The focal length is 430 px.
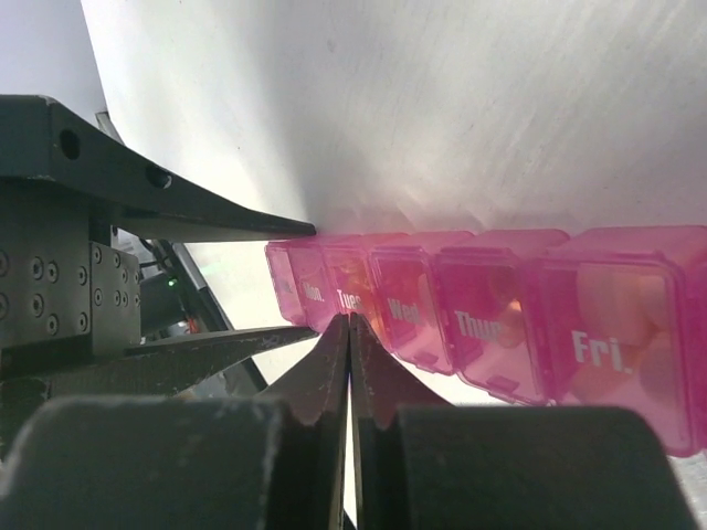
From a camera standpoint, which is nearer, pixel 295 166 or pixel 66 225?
pixel 66 225

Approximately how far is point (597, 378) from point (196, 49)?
25.7 cm

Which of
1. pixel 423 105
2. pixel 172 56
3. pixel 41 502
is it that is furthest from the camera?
pixel 172 56

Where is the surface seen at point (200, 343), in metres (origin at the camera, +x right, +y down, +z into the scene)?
(-0.051, 0.026, 0.145)

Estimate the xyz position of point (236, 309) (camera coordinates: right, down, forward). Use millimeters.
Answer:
(-99, 37, 372)

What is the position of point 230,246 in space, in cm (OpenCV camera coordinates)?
(-9.1, -1.5, 32.4)

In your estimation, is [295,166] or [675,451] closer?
[675,451]

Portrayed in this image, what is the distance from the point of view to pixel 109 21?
37.3 cm

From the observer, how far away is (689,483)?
106 mm

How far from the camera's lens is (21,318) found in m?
0.105

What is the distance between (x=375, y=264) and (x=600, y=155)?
6.7 cm

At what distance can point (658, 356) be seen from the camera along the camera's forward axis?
2.92 inches

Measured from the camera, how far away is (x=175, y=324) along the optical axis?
0.494 metres

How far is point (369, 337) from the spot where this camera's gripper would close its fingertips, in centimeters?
3.6

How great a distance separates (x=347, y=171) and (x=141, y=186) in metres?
0.078

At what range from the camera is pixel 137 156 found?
128 mm

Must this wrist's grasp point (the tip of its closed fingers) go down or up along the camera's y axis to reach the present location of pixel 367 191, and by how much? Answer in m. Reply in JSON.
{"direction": "up", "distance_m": 0.047}

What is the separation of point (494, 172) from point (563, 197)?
0.069 ft

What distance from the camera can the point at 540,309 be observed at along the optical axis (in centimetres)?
9.0

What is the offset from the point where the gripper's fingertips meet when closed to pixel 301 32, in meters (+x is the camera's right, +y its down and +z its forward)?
(-0.018, -0.109, 0.016)

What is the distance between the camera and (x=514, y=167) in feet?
0.371

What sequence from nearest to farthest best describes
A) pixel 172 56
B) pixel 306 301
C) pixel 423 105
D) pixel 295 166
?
pixel 423 105 < pixel 306 301 < pixel 295 166 < pixel 172 56

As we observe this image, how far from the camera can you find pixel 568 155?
0.329 ft

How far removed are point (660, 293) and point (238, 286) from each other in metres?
0.309

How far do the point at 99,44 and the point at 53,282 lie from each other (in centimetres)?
43.8

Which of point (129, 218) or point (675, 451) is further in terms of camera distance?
point (129, 218)

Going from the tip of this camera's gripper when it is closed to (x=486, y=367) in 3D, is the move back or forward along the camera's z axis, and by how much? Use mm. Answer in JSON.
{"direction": "back", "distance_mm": 42}
